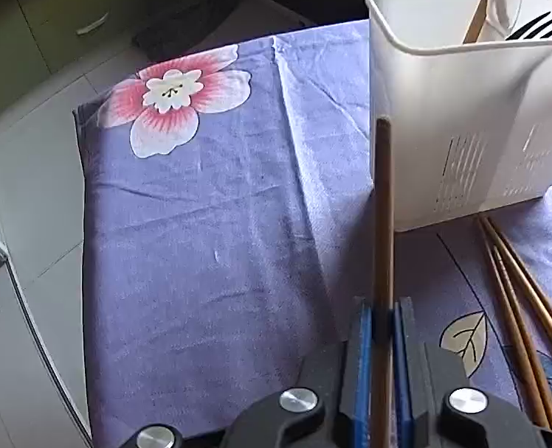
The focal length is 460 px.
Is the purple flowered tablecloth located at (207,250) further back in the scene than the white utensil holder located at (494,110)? yes
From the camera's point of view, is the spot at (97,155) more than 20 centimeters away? yes
